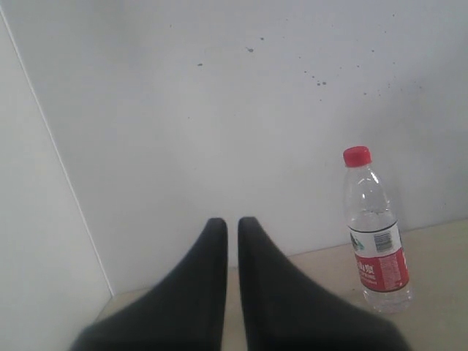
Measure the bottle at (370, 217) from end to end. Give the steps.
Physical size ≈ 23.7 cm
Edge pixels: (353, 147), (393, 312)
Size in the image = √((393 - 353)² + (312 - 147)²) = 170 px
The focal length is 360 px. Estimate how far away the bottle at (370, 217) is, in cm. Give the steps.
Distance = focal length × physical size / size in the image = 360 × 23.7 / 170 = 50.2 cm
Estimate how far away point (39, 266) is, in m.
0.608
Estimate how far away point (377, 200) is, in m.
0.472
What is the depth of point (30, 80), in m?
0.680
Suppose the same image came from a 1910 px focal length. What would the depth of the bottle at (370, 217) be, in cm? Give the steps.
Distance = focal length × physical size / size in the image = 1910 × 23.7 / 170 = 266.3 cm
